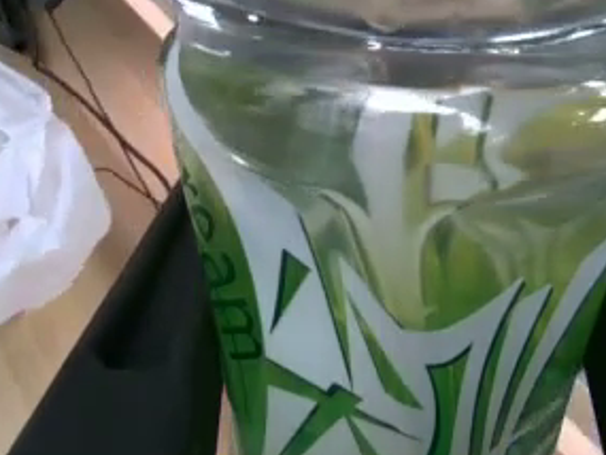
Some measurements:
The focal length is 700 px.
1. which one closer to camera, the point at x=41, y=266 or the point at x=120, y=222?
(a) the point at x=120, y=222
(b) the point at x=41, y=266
b
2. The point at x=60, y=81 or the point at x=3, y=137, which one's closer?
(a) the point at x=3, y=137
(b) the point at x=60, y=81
a
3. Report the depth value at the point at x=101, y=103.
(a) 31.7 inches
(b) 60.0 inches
a
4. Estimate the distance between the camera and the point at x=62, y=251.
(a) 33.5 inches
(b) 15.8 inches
b
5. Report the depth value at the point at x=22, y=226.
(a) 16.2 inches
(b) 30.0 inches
a
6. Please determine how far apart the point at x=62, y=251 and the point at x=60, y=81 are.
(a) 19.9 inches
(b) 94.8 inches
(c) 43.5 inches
a
